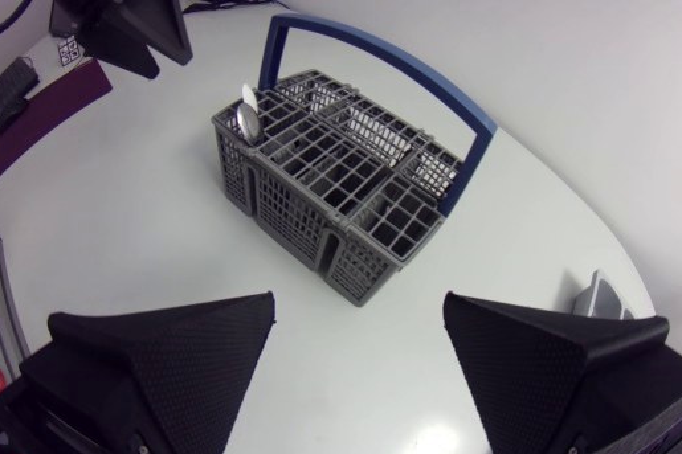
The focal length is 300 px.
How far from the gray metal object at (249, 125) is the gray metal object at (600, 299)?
The Euclidean distance from the gray metal object at (600, 299) to the gray metal object at (249, 125) measures 55.3cm.

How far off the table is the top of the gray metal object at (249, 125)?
The top of the gray metal object at (249, 125) is 15.0cm above the table.

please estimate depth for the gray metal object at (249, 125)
The estimated depth of the gray metal object at (249, 125) from the camera is 22.2cm.

